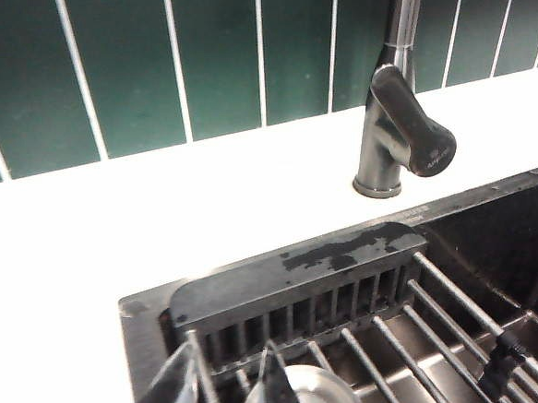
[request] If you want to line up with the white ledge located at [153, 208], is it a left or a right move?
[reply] left
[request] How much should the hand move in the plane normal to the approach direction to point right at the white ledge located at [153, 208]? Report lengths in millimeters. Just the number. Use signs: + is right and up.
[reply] -107, -132
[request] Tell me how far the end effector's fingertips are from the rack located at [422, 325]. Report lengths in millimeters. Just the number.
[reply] 308
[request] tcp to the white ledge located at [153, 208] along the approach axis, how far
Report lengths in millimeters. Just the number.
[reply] 282
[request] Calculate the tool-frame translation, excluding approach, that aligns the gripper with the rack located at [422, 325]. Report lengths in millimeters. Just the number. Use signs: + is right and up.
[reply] 137, -195
